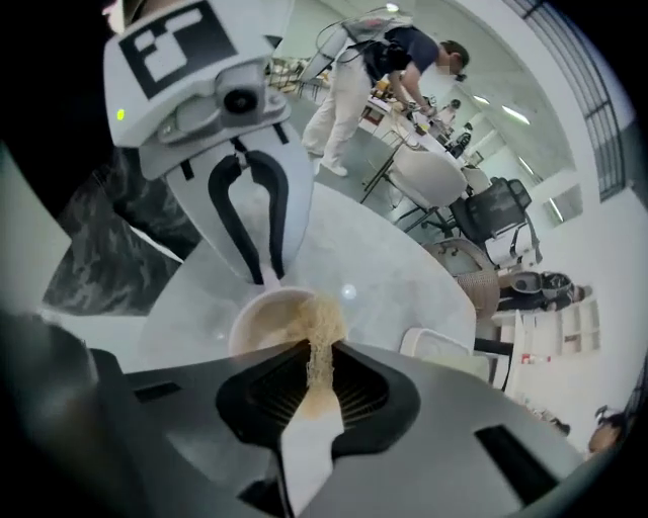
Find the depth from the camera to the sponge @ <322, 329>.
The depth is 10.3 cm.
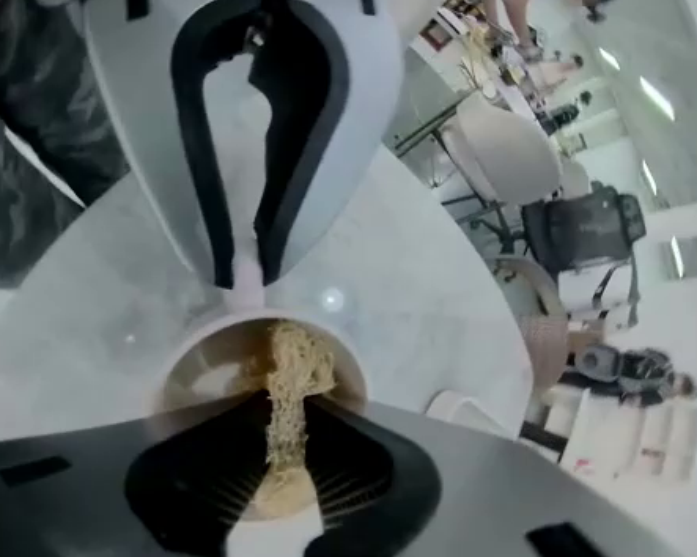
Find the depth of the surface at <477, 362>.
The depth is 29.3 cm.
